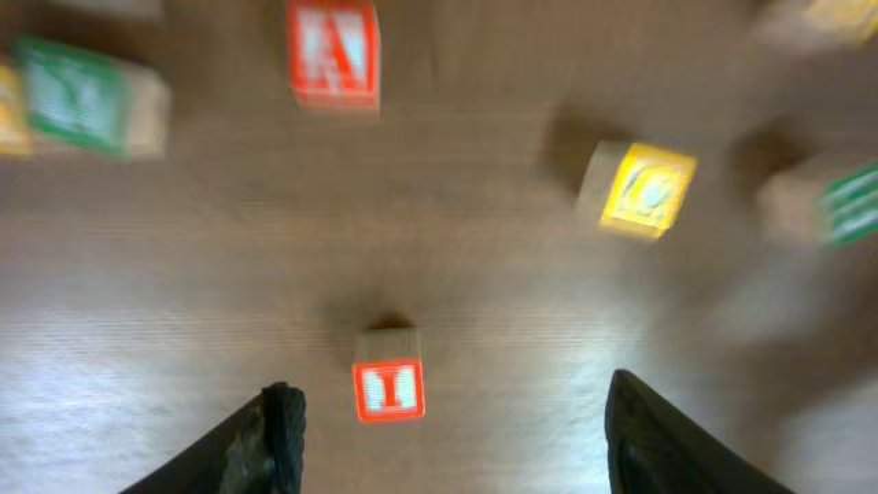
required lateral move for the block at (x=638, y=173):
right
the block at (x=638, y=173) approach depth from the fingertips (cm):
10
the block at (x=638, y=173) offset above or below gripper aim (wrist camera) (cm; positive means up):
+2
